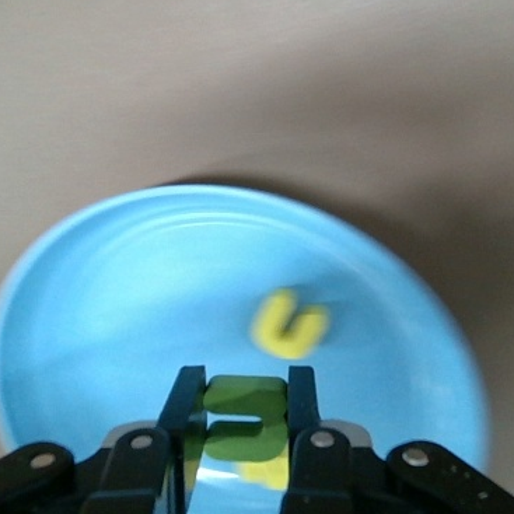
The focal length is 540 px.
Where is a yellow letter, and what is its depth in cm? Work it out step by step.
Location: (290, 324)
Edges: (258, 309), (320, 341)
Size in pixels = √((320 - 258)² + (341 - 309)²) = 70 px
Physical size ≈ 2.7 cm
Depth = focal length × physical size / size in pixels = 540 × 2.7 / 70 = 20.8 cm
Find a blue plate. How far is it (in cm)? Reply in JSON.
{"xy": [79, 286], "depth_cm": 21.9}
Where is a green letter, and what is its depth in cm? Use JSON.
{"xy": [248, 444], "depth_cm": 14.7}
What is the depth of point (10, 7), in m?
0.20
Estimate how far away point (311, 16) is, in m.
0.18
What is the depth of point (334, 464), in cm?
10.9
